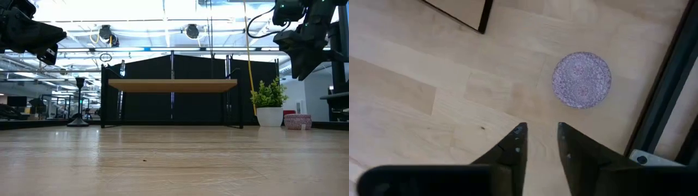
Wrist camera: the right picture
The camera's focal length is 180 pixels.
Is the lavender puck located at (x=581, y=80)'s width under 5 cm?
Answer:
no
